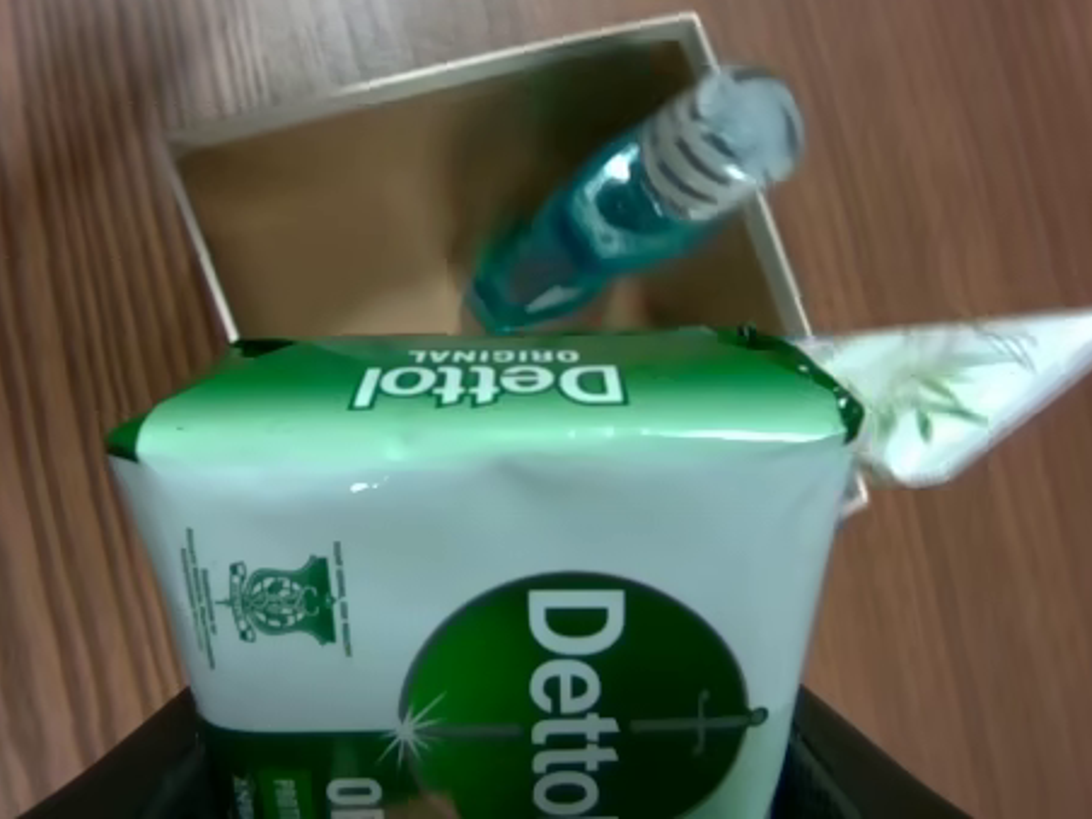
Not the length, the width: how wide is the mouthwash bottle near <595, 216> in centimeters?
about 3.7 cm
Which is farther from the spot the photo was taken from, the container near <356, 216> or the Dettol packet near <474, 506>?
the container
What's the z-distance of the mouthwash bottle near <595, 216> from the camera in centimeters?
about 22.2 cm
